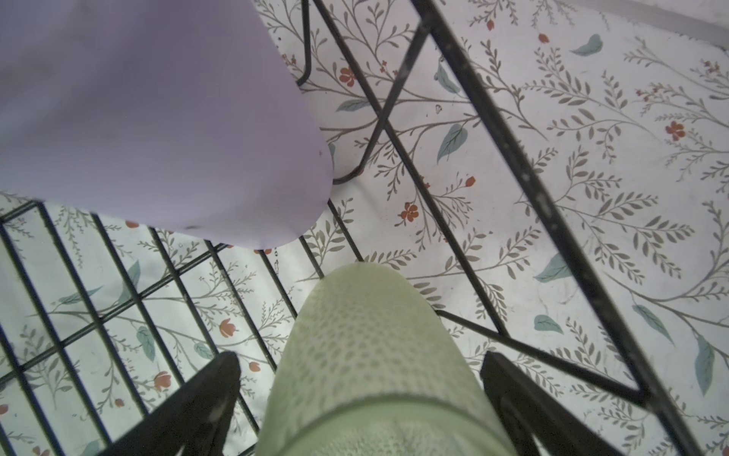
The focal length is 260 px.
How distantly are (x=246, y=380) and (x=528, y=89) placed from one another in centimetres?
29.0

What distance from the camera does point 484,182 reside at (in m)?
0.192

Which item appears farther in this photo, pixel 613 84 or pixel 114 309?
pixel 613 84

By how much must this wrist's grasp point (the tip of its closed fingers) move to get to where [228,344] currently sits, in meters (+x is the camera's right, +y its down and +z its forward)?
(-0.091, 0.029, 0.082)

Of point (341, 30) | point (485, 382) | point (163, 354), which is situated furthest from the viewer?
point (341, 30)

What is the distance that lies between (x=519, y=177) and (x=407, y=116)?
0.138 m

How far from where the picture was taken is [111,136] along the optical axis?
41mm

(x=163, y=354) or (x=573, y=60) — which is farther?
(x=573, y=60)

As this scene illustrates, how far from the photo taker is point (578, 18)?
20.4 centimetres

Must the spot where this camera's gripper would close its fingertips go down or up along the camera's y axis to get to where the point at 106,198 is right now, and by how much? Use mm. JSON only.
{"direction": "up", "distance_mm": 55}

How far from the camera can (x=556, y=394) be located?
184 millimetres

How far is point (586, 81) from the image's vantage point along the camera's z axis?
201mm

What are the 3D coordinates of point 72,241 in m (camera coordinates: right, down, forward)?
(-0.201, 0.013, 0.176)

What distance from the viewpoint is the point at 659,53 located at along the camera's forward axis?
0.674 ft

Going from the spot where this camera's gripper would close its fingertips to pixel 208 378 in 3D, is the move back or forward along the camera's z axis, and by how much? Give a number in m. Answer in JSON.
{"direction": "back", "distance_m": 0.017}

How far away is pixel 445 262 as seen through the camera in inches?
7.36

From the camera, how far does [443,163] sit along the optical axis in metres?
0.192

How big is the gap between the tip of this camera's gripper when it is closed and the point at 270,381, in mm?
115

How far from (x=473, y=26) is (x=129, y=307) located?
31.9 centimetres

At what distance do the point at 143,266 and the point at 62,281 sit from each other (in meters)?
0.054

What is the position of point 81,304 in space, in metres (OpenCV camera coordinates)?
(-0.191, 0.053, 0.173)

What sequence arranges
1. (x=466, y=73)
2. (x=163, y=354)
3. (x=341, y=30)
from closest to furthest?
1. (x=466, y=73)
2. (x=163, y=354)
3. (x=341, y=30)

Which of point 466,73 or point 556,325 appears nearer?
point 466,73

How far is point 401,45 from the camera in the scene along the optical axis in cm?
19.6

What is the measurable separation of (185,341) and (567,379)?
0.273 m

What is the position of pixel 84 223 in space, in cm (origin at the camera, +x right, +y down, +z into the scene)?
(-19.4, 0.1, 17.7)

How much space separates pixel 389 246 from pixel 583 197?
154 mm
